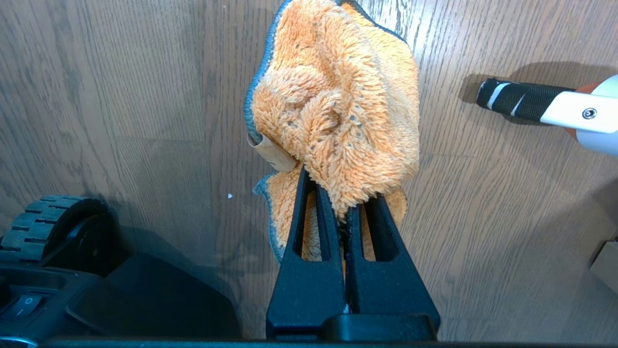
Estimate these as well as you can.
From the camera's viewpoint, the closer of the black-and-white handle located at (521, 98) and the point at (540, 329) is the black-and-white handle located at (521, 98).
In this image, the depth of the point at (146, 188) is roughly 45 centimetres.
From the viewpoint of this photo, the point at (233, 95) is 39 centimetres away.
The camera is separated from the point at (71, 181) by 45 centimetres.
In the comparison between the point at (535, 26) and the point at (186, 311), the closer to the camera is the point at (535, 26).
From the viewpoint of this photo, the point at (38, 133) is 42 centimetres away.
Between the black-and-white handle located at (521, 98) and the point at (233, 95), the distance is 33 centimetres.
